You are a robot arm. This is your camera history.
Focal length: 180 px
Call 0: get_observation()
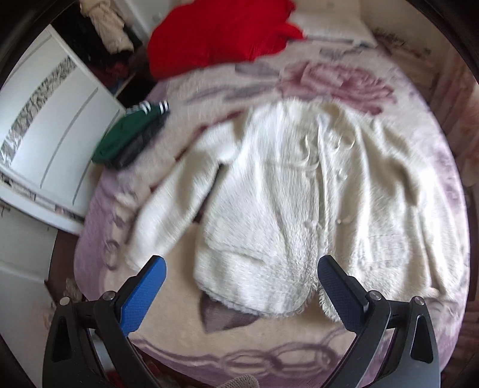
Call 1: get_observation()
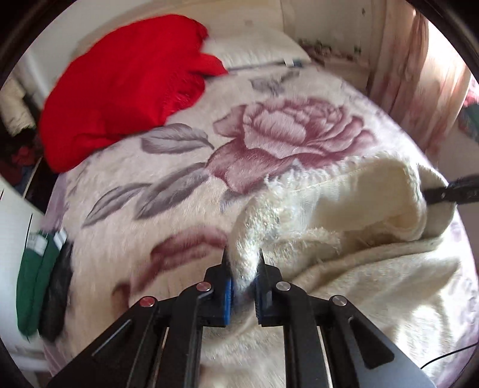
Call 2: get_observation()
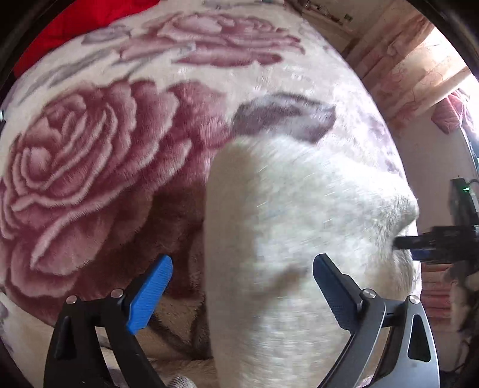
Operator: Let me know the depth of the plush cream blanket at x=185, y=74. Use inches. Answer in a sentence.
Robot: The plush cream blanket at x=185, y=74 lies at roughly 10.0 in from the camera.
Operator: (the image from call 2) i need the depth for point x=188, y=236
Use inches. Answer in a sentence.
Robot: Measured from the camera, point x=188, y=236 is 7.8 in away.
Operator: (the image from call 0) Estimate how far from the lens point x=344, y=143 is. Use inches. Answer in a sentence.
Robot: The depth of point x=344, y=143 is 15.3 in.
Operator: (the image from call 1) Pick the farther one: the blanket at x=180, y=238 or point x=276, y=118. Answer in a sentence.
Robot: Between the blanket at x=180, y=238 and point x=276, y=118, the greater distance from the camera belongs to point x=276, y=118.
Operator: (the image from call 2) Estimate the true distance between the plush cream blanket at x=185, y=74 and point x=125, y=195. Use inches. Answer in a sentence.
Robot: From the plush cream blanket at x=185, y=74 to point x=125, y=195 it is 9.0 in.
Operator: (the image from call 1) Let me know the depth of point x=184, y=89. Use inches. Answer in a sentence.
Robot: Relative to the camera, point x=184, y=89 sits at a depth of 21.8 in.
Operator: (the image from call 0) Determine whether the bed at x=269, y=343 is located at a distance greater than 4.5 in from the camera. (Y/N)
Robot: Y
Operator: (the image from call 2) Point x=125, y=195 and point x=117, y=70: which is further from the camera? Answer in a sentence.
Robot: Of point x=125, y=195 and point x=117, y=70, the one sitting further away is point x=117, y=70.
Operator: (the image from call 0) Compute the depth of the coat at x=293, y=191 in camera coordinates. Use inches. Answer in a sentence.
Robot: The depth of the coat at x=293, y=191 is 14.8 in.
